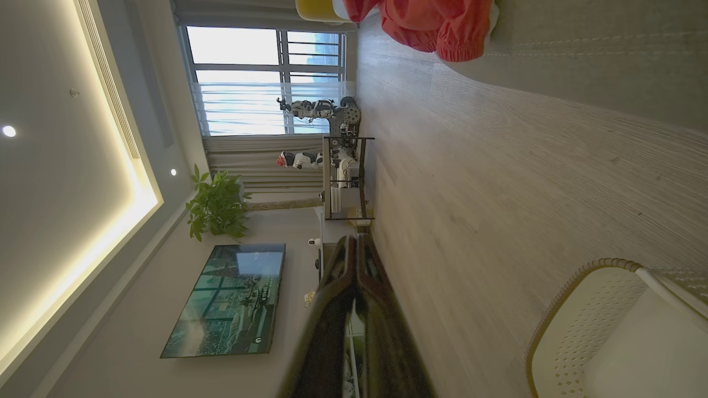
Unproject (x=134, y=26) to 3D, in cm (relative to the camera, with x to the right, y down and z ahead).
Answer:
(-239.3, -188.6, 292.1)

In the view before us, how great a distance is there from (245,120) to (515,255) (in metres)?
3.812

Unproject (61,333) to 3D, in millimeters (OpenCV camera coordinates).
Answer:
(-2352, 1092, 2108)

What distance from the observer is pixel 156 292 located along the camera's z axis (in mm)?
2668

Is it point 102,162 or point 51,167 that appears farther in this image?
point 102,162

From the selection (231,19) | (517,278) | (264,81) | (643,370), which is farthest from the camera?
(264,81)

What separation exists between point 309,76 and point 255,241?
224.1 centimetres

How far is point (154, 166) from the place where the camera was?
334.9 centimetres

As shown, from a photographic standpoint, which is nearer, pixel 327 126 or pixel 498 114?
pixel 498 114

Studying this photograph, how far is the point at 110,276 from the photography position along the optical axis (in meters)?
2.646

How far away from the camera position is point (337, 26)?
3.150m

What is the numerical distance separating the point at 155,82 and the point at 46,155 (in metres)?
1.563

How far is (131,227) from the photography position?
2.947 metres

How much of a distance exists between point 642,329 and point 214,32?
4.248m

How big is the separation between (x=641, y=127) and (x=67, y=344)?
3549mm

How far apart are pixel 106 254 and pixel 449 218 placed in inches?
126.96

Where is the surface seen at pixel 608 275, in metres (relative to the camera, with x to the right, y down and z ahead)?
(0.328, 0.099, 0.344)

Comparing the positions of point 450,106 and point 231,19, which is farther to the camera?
point 231,19

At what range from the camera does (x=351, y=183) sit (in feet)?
9.319

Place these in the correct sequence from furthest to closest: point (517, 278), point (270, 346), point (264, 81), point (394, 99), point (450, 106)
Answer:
point (264, 81) → point (270, 346) → point (394, 99) → point (450, 106) → point (517, 278)

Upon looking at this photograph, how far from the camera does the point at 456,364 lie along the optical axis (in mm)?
1064

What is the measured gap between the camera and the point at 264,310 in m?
2.362

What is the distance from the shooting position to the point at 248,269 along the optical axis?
274.9cm
